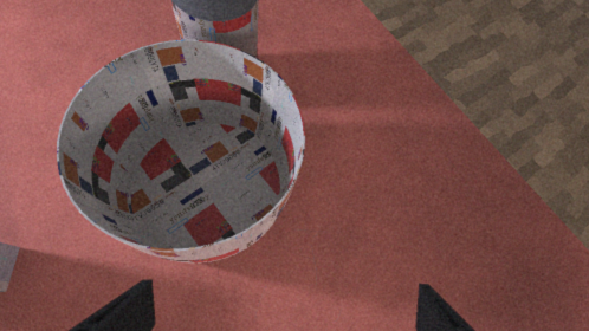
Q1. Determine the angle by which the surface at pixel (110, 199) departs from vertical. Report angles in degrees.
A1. About 5 degrees

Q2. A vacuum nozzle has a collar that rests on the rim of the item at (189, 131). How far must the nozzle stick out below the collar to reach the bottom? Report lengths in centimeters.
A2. About 11 centimeters

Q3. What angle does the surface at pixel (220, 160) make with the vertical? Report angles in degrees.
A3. About 90 degrees

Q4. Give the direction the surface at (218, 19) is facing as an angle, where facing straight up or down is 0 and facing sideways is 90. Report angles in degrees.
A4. About 90 degrees

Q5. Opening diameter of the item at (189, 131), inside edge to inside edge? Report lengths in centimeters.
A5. About 14 centimeters

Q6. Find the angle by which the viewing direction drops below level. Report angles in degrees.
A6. About 68 degrees

